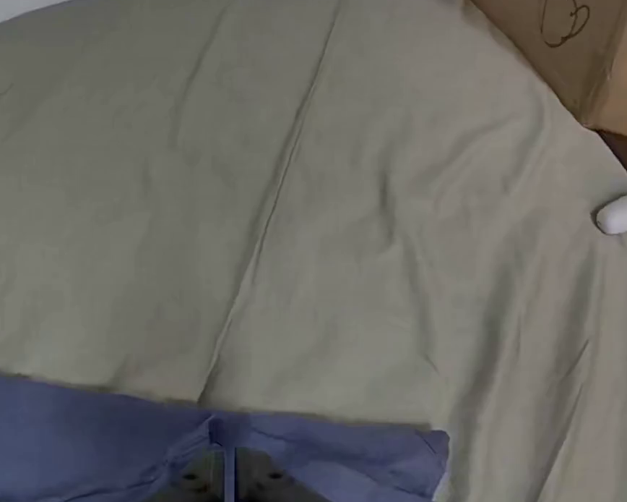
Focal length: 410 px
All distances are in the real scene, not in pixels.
> Can you estimate how far the point at <22, 190> is from the point at <453, 168>?
I get 0.443m.
> Can you estimate how far the point at <312, 133> is from the point at <451, 417>?
I get 0.295m.
> Can you estimate how far the point at <271, 341> is from the point at <176, 274>?
I get 0.092m.
